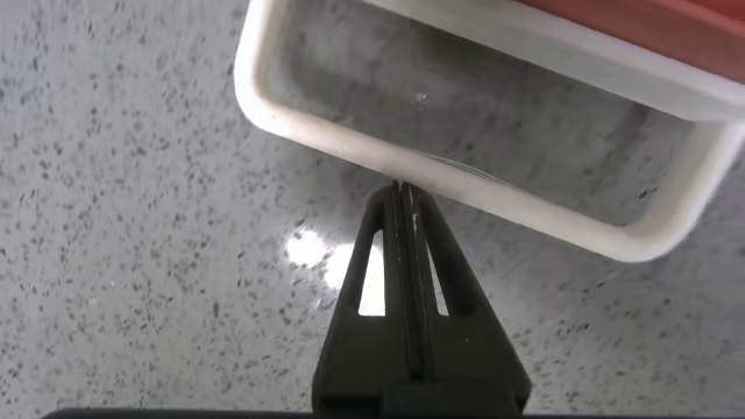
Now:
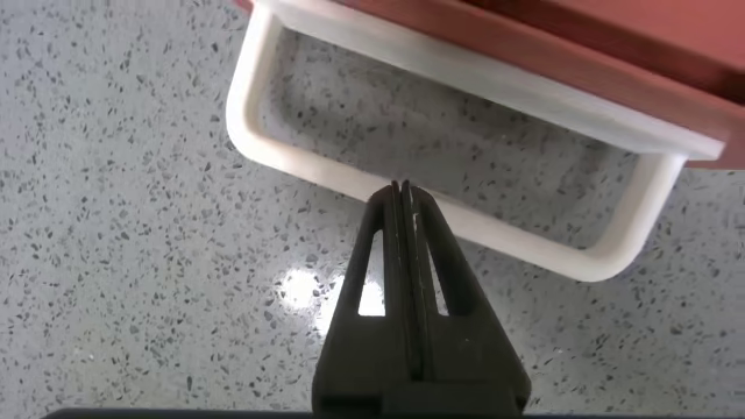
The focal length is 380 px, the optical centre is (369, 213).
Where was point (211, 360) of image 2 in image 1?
[238, 285]
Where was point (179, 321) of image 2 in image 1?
[203, 245]
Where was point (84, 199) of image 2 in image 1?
[94, 110]
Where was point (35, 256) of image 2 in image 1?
[45, 175]
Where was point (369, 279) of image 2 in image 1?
hidden
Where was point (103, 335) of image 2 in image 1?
[122, 261]
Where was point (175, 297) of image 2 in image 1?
[197, 218]
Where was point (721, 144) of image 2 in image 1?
out of view
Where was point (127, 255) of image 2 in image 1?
[144, 173]
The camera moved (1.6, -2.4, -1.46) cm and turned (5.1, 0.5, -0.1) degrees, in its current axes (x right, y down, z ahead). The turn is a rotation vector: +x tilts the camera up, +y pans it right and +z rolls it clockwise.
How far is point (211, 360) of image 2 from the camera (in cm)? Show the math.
Match in image 1: (238, 285)
Lens distortion: small
Without the rotation = (238, 285) rotated by (-5.1, -0.5, 0.1) degrees = (231, 321)
Parallax in y = 321 - 360 = -39 px
Pixels from centre = 321 - 213 = 108 px
Depth = (focal length * move down - pixels from centre * move ahead) / parallax = (380 * (-2.4) - 108 * (-1.46)) / (-39) = (-912 - (-157.68)) / (-39) = -754.32 / (-39) = 19.3 cm
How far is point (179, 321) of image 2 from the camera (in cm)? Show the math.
Match in image 1: (203, 245)
Lens distortion: small
Without the rotation = (203, 245) rotated by (-5.1, -0.5, 0.1) degrees = (197, 279)
Parallax in y = 279 - 321 = -42 px
Pixels from centre = 279 - 213 = 66 px
Depth = (focal length * move down - pixels from centre * move ahead) / parallax = (380 * (-2.4) - 66 * (-1.46)) / (-42) = (-912 - (-96.36)) / (-42) = -815.64 / (-42) = 19.4 cm
